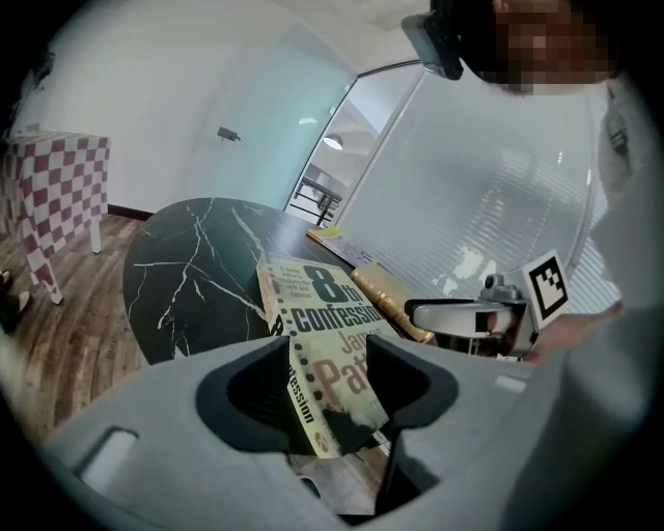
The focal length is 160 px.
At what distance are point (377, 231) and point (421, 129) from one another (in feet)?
2.216

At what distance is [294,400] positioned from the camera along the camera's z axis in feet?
0.363

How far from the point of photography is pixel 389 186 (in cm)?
81.0

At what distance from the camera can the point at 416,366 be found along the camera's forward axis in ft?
0.184

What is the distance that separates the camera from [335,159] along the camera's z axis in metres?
2.065

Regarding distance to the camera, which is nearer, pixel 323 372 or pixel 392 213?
pixel 323 372

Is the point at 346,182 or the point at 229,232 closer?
the point at 229,232

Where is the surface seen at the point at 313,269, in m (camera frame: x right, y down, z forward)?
(-0.036, 0.008, 0.273)

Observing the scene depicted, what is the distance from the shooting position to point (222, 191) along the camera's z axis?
3.957ft

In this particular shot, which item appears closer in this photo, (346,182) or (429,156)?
(429,156)

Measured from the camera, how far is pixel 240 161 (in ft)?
3.771

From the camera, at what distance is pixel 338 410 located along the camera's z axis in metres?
0.096

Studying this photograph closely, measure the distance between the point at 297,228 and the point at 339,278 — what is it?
360mm

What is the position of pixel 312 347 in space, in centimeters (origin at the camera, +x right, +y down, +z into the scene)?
(-2.1, 8.1, 14.0)

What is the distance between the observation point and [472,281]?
51.4 centimetres

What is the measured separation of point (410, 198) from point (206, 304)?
875 millimetres

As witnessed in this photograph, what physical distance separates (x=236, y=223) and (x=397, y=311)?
0.441 metres
